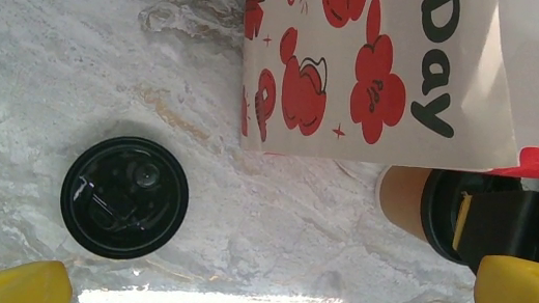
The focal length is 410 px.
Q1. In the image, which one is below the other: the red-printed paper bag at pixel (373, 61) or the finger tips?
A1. The finger tips.

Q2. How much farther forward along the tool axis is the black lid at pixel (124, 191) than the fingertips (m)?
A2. 0.193 metres.

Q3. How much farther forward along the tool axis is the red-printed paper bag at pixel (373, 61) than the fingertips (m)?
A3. 0.067 metres.

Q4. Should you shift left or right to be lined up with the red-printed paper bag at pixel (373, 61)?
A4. Right.

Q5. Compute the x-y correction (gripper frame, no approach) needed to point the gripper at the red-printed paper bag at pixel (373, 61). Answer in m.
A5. Right by 0.035 metres; up by 0.033 metres.

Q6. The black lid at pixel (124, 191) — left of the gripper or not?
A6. Yes.

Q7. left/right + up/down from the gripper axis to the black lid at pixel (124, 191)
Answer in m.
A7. Left by 0.112 metres; down by 0.107 metres.

